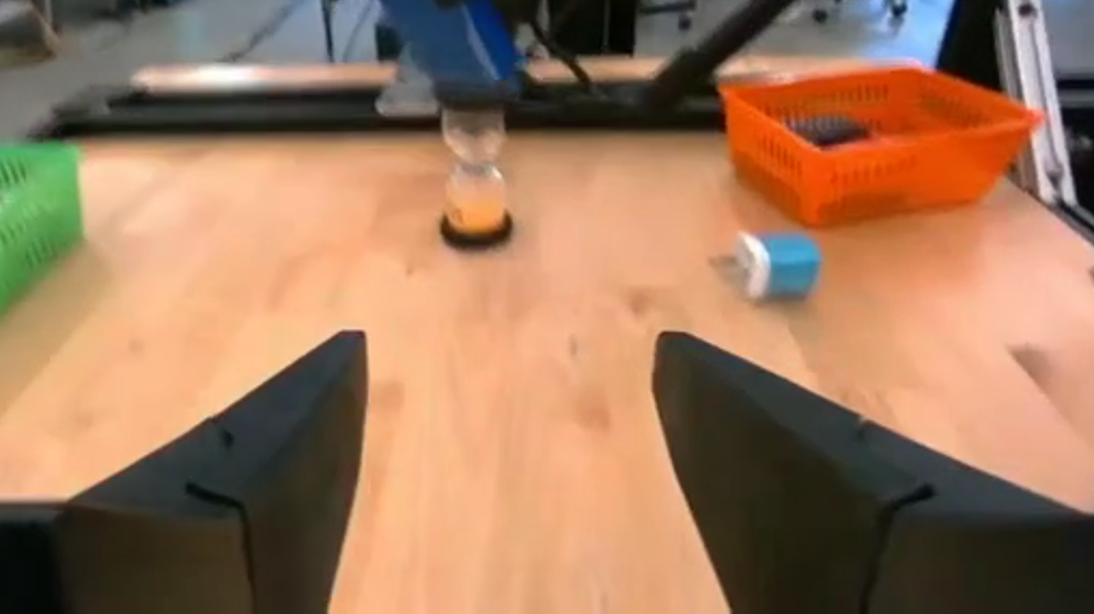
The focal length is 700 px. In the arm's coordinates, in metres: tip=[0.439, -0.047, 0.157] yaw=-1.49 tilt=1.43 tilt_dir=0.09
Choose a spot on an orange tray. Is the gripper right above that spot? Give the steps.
Orange tray: at (940, 175)
Where the gripper would land: below the image
Error right in the image ≈ 0.274 m
Error up in the image ≈ 0.287 m
Image right, in the arm's axes = (cos(yaw), sin(yaw)) = (cos(-1.49), sin(-1.49)) = (0.081, -0.997)
Image up, in the arm's axes = (-sin(yaw), cos(yaw)) = (0.997, 0.081)
Move = error right · image right + error up · image up = 0.274 · (0.081, -0.997) + 0.287 · (0.997, 0.081) = (0.308, -0.250) m
New position = tip + move = (0.439, -0.047) + (0.308, -0.250) = (0.747, -0.297) m
Length of the move = √(0.308² + (-0.250)²) = 0.397 m
Lined up (within 0.02 m)? 0.397 ≥ 0.02, so no
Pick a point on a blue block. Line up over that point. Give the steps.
Blue block: at (466, 54)
Where the gripper would land: below the image
Error right in the image ≈ -0.003 m
Error up in the image ≈ 0.128 m
Image right, in the arm's axes = (cos(yaw), sin(yaw)) = (cos(-1.49), sin(-1.49)) = (0.081, -0.997)
Image up, in the arm's axes = (-sin(yaw), cos(yaw)) = (0.997, 0.081)
Move = error right · image right + error up · image up = -0.003 · (0.081, -0.997) + 0.128 · (0.997, 0.081) = (0.127, 0.013) m
New position = tip + move = (0.439, -0.047) + (0.127, 0.013) = (0.566, -0.034) m
Length of the move = √(0.127² + 0.013²) = 0.128 m
Lined up already (within 0.02 m)? 0.128 ≥ 0.02, so no
